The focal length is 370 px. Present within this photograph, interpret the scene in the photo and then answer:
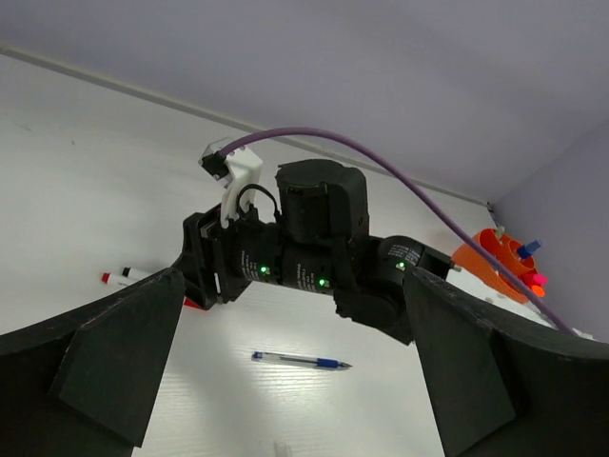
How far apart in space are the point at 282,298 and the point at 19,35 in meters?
0.54

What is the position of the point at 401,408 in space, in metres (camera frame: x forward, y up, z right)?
(0.496, -0.235, 0.126)

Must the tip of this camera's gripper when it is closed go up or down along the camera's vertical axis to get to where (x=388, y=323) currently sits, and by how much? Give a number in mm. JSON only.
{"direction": "down", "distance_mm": 54}

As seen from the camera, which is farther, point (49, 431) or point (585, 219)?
point (585, 219)

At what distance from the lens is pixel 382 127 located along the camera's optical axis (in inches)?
29.89

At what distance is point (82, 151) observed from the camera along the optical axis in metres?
0.49

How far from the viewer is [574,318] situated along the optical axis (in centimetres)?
80.0

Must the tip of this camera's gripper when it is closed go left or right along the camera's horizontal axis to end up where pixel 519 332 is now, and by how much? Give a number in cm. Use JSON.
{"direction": "right", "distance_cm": 5.2}

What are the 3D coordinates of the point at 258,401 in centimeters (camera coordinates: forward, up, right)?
(41.2, -18.6, -5.5)

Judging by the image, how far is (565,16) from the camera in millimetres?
617

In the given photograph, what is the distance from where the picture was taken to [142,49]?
575 millimetres

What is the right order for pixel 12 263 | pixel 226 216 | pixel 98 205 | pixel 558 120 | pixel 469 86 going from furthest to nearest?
pixel 558 120
pixel 469 86
pixel 98 205
pixel 12 263
pixel 226 216

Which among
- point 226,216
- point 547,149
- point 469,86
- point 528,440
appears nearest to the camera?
point 528,440

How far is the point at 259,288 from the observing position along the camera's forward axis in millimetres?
497

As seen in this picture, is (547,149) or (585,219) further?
(547,149)

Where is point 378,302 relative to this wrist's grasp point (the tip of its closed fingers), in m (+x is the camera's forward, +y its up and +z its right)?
(0.142, -0.037, 0.061)

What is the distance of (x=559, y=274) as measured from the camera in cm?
84.8

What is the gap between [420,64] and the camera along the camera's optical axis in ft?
2.15

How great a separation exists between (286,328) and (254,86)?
1.385 ft

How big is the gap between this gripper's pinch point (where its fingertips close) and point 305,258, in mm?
174

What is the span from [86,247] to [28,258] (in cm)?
5.4

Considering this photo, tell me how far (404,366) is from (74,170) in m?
0.52

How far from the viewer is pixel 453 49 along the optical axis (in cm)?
64.1

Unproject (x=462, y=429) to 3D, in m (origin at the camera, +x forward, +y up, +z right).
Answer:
(0.097, -0.051, 0.041)

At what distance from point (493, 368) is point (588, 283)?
91.5 centimetres

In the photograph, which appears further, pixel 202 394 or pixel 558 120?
pixel 558 120

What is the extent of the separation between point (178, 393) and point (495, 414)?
1.202ft
